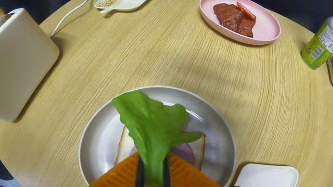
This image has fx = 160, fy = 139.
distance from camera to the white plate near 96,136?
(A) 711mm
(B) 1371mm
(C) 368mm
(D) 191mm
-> (D)
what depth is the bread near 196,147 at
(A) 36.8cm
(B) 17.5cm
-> (B)
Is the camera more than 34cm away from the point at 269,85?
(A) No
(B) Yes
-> (A)
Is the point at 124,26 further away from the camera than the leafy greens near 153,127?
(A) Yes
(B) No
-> (A)
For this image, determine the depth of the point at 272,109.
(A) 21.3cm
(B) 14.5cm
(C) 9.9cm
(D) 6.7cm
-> (A)
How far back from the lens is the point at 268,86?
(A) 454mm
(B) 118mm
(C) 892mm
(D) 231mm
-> (D)
